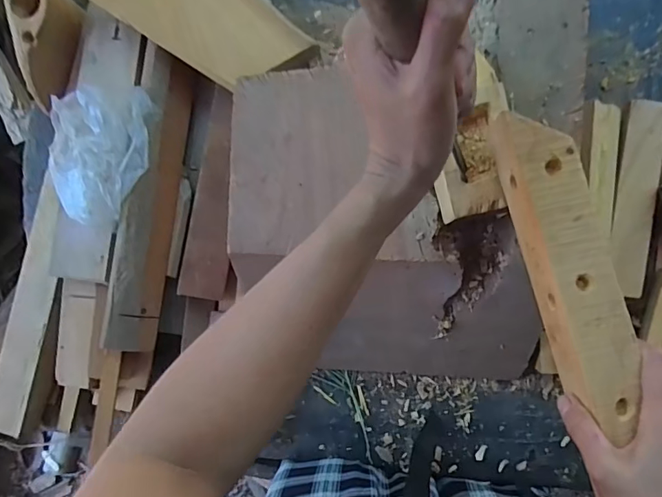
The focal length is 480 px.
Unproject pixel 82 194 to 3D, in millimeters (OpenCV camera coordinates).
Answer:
(-264, -56, 543)

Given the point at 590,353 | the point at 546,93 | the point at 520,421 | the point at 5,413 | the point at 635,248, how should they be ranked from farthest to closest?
the point at 5,413 → the point at 520,421 → the point at 635,248 → the point at 546,93 → the point at 590,353

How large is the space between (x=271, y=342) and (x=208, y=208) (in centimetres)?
34.8

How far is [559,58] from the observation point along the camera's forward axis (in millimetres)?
432

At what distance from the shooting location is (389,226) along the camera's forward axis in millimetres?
279

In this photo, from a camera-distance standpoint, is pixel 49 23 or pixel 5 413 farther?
pixel 5 413

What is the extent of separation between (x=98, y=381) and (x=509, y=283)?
482 millimetres

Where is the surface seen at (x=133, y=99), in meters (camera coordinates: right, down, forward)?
(-0.212, -0.160, 0.553)

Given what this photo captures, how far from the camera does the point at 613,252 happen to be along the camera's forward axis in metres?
0.523

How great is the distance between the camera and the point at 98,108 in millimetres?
541

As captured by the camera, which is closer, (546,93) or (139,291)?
(546,93)

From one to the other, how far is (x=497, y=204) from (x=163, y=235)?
38.5 centimetres

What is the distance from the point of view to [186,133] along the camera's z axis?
23.93 inches

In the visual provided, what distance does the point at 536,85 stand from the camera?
0.435m

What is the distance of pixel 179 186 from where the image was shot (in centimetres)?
60.1

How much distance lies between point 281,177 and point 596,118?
35.0 centimetres

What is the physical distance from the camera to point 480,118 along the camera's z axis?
40.8cm

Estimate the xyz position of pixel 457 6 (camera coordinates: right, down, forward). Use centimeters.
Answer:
(5.4, -10.2, 21.0)

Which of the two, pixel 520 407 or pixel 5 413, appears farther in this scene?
pixel 5 413

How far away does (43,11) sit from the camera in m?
0.578

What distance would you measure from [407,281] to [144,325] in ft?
1.031

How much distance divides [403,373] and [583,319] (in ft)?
1.001

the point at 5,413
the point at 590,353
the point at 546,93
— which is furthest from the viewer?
the point at 5,413
